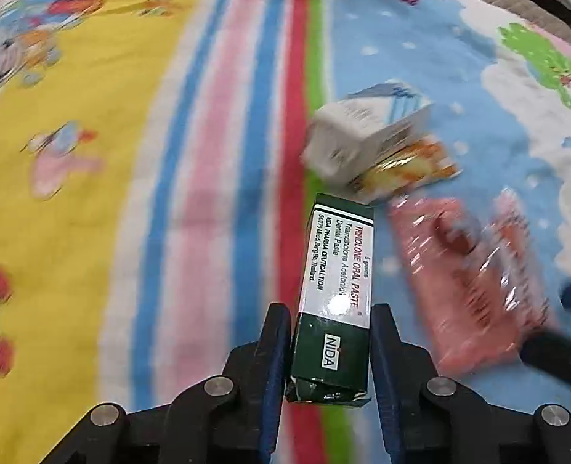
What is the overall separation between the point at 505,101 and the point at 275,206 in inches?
9.04

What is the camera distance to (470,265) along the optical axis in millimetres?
163

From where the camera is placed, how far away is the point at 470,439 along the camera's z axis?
0.057 meters

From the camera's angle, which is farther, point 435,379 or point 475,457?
point 435,379

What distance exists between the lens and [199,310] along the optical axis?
0.495 feet

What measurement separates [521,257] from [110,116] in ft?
0.731

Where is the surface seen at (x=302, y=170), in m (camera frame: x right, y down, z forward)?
(0.008, -0.031, 0.192)

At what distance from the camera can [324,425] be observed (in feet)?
0.445

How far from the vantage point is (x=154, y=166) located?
0.177m

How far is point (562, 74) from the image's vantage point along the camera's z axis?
0.338 meters

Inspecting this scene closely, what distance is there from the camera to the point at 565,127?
27.8cm

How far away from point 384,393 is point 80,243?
0.138m

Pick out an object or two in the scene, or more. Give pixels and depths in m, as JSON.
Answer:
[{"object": "colourful blanket", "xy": [98, 143], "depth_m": 0.175}, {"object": "red snack bag", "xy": [462, 279], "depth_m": 0.162}, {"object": "orange wrapper", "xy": [410, 171], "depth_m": 0.194}]

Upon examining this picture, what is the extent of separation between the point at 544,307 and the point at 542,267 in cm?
6.2

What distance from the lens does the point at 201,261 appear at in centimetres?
16.2

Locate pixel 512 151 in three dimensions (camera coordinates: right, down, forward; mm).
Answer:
(163, -58, 235)

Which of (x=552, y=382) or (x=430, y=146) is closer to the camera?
(x=552, y=382)

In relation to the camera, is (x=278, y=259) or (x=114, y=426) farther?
(x=278, y=259)
